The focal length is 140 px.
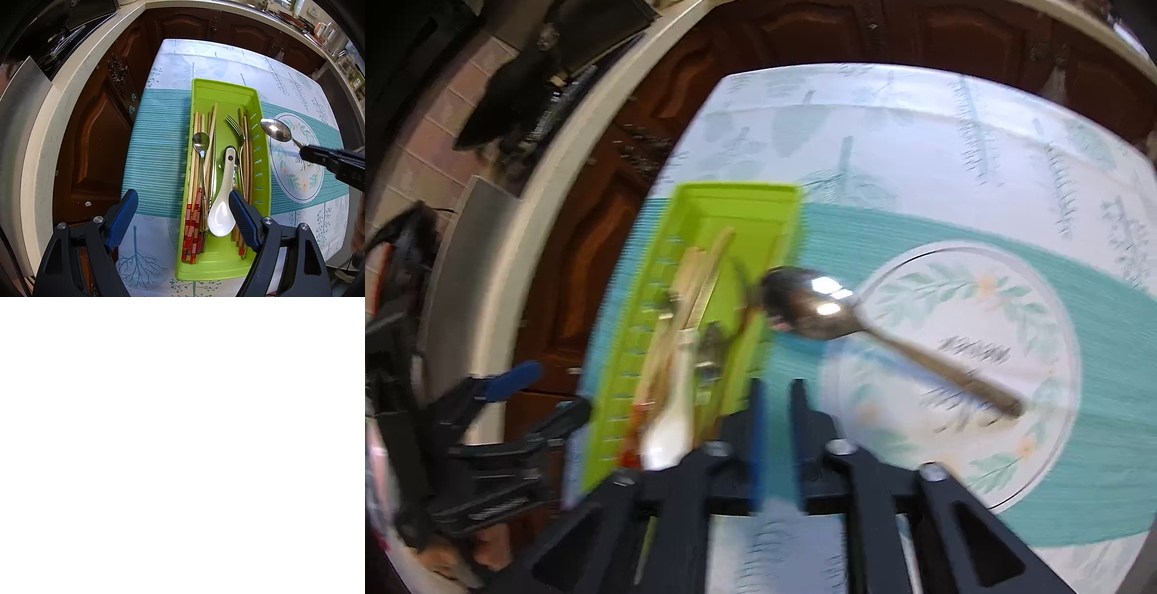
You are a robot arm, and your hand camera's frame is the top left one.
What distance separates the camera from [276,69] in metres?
0.30

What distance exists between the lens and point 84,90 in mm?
210

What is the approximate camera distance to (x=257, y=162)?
19.4cm

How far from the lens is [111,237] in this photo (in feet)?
0.20

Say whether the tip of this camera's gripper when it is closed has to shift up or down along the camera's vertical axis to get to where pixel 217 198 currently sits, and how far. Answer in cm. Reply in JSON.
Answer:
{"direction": "down", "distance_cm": 2.6}

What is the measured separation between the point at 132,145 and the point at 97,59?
0.687ft

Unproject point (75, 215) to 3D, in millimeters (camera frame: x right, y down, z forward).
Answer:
(-212, 123, 203)

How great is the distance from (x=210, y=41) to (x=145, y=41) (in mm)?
328

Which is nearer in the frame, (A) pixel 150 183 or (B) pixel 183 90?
(A) pixel 150 183

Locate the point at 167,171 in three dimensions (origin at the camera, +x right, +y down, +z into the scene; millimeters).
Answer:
(-21, 25, 209)

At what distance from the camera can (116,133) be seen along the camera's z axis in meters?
0.39

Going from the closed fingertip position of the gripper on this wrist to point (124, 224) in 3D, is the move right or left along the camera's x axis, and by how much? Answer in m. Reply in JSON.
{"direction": "left", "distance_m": 0.039}

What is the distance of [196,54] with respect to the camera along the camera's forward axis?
0.978ft

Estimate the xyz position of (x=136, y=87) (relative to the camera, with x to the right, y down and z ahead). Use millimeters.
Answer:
(-184, -278, 509)

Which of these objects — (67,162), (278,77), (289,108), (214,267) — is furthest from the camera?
(278,77)

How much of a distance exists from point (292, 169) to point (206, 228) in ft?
0.66

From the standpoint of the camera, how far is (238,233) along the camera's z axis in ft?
0.57

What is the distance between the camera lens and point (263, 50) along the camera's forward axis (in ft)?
1.71

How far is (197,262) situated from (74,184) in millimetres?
261

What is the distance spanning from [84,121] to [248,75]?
391 mm

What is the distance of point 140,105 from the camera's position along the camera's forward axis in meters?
0.24

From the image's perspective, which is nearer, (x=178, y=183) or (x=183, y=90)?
(x=178, y=183)

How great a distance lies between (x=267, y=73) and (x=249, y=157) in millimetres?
278

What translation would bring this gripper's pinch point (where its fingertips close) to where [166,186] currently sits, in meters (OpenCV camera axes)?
(-0.022, 0.012, 0.072)

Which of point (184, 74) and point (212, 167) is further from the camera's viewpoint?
point (184, 74)

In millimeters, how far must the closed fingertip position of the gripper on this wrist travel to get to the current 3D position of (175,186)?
74

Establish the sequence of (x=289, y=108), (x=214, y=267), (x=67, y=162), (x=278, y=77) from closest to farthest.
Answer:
1. (x=214, y=267)
2. (x=67, y=162)
3. (x=289, y=108)
4. (x=278, y=77)
